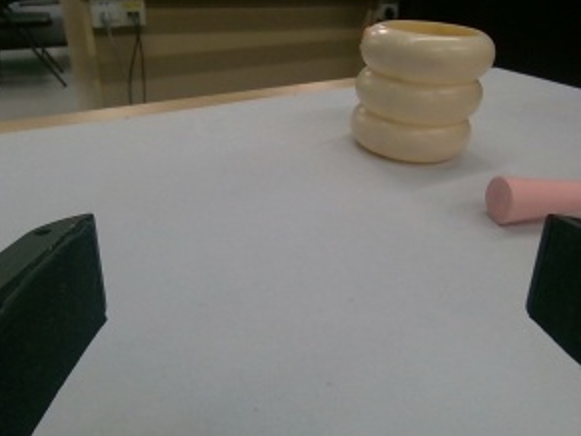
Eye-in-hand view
<question>Which is closer to the camera if you compare pixel (26,353) and pixel (120,225)? Format: JSON</question>
<answer>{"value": "pixel (26,353)"}</answer>
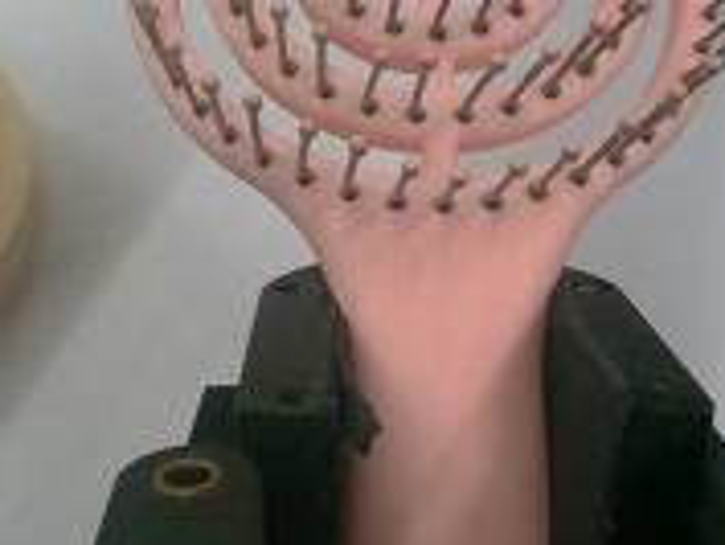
<question>Which is closer to the camera if you compare pixel (477,395) and pixel (698,157)? Format: JSON</question>
<answer>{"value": "pixel (477,395)"}</answer>
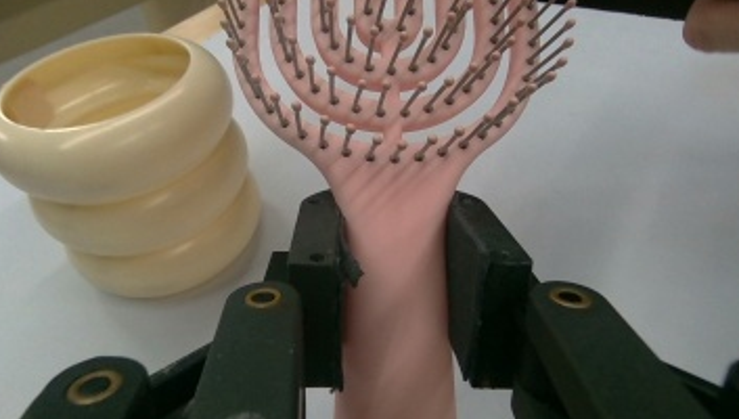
<question>Which is closer to the camera if you compare pixel (162,193) and pixel (612,53)? Format: JSON</question>
<answer>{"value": "pixel (162,193)"}</answer>
